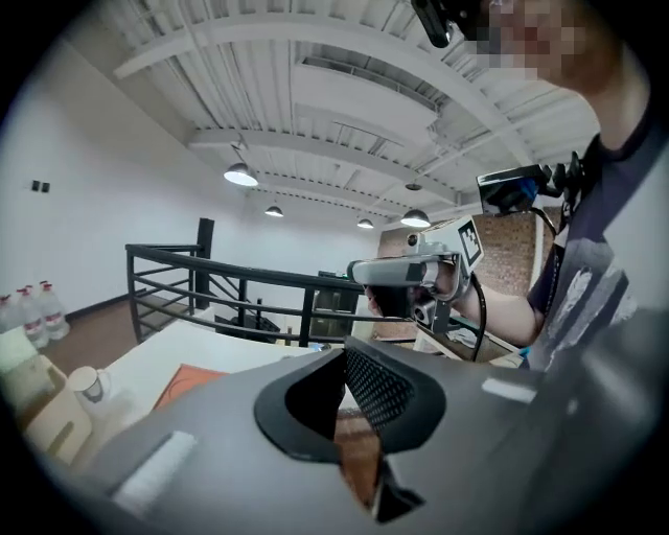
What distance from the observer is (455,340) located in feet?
3.558

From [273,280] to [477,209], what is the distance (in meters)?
3.779

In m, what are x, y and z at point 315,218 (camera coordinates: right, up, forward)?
(-0.705, 1.395, 4.658)

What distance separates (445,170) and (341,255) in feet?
11.441

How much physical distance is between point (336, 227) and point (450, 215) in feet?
10.298

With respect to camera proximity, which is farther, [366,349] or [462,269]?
[462,269]

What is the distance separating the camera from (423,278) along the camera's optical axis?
172 millimetres

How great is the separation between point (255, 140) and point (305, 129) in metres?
0.890

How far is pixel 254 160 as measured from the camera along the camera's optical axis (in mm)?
2983

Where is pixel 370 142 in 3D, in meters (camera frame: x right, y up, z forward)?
(0.532, 2.025, 2.206)

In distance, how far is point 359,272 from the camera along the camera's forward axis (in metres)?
0.180

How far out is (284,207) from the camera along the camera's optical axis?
14.842 ft

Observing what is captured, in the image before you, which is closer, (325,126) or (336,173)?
(325,126)

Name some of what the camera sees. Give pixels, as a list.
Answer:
- box (186, 381)

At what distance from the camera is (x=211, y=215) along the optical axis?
9.976 ft

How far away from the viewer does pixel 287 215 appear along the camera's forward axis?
14.938 ft

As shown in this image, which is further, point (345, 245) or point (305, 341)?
point (345, 245)

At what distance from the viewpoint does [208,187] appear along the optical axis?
8.798 feet
